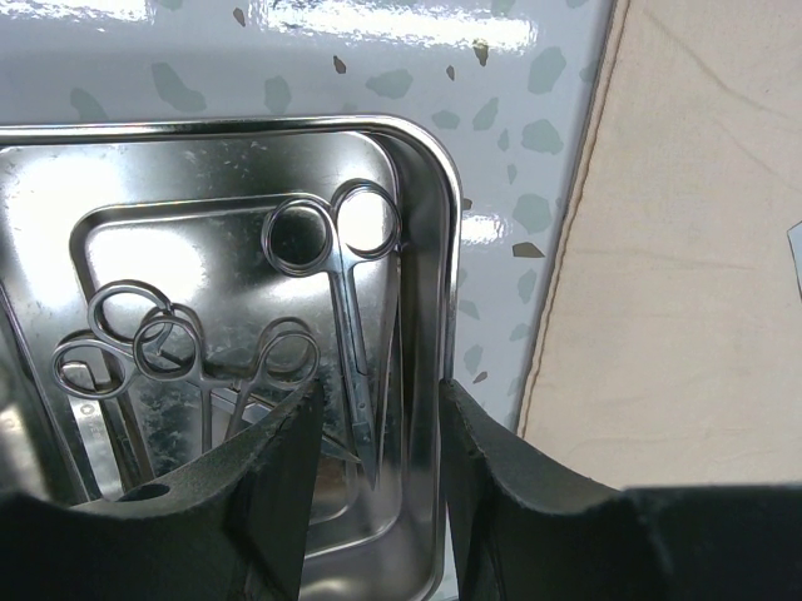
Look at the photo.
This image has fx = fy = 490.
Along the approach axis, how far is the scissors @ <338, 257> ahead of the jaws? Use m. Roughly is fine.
0.06
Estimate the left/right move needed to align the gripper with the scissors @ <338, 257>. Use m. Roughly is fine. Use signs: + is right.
-0.02
